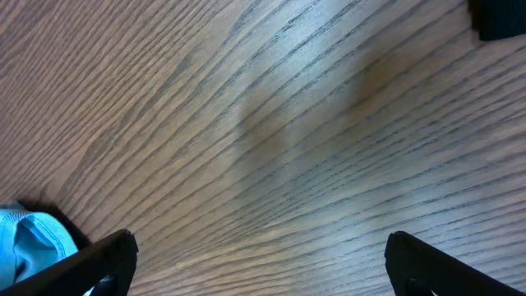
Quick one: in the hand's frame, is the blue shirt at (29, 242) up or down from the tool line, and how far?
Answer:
0.107 metres down
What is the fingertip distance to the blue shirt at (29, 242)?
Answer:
Approx. 0.260 metres
